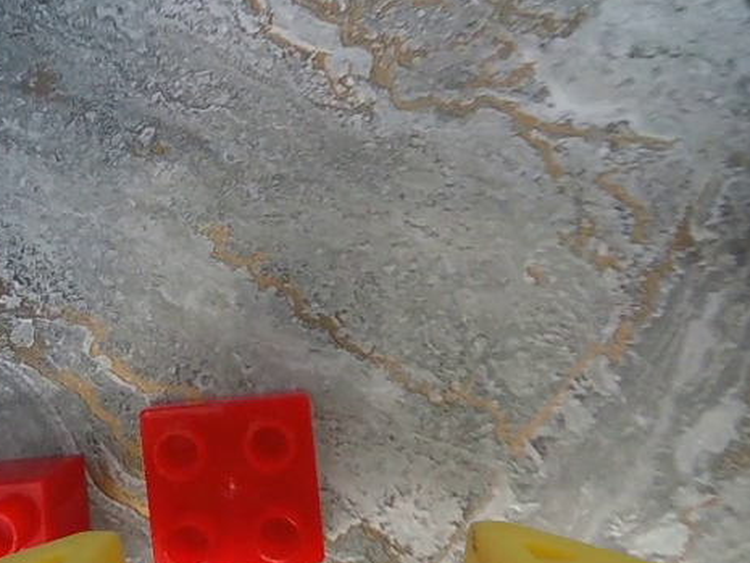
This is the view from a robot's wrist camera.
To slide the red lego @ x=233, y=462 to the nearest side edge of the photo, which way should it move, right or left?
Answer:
Left
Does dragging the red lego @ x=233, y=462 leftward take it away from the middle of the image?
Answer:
Yes
